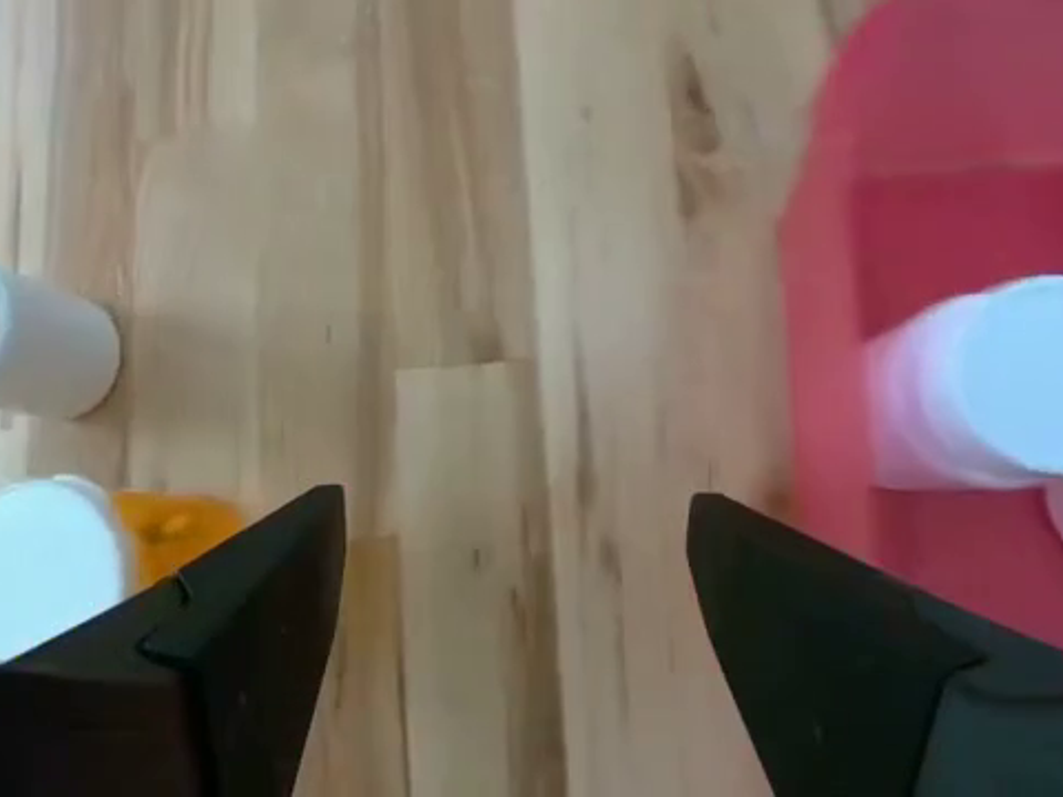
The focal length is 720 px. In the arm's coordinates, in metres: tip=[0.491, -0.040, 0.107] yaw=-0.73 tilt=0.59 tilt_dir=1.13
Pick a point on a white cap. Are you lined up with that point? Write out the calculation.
White cap: at (43, 567)
Going straight down, the gripper lands at: (566, 543)
Offset right in the image ≈ -0.111 m
Offset up in the image ≈ -0.005 m
Image right, in the arm's axes = (cos(yaw), sin(yaw)) = (cos(-0.73), sin(-0.73)) = (0.745, -0.667)
Image up, in the arm's axes = (-sin(yaw), cos(yaw)) = (0.667, 0.745)
Move = offset right · image right + offset up · image up = -0.111 · (0.745, -0.667) + (-0.005) · (0.667, 0.745) = (-0.086, 0.070) m
Goal = tip + move = (0.491, -0.040) + (-0.086, 0.070) = (0.405, 0.030) m
Distance to move = √((-0.086)² + 0.070²) = 0.111 m
Lined up (within 0.02 m)? 0.111 ≥ 0.02, so no
